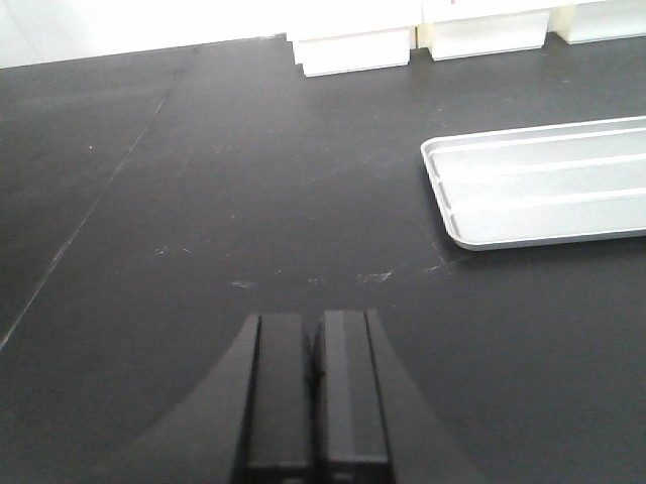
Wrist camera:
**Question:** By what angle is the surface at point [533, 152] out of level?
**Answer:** around 2 degrees

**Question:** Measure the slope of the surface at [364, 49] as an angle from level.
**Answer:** around 77 degrees

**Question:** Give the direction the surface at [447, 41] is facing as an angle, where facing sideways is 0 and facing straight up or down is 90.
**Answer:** around 12 degrees

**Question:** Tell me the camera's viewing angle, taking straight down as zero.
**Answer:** around 51 degrees

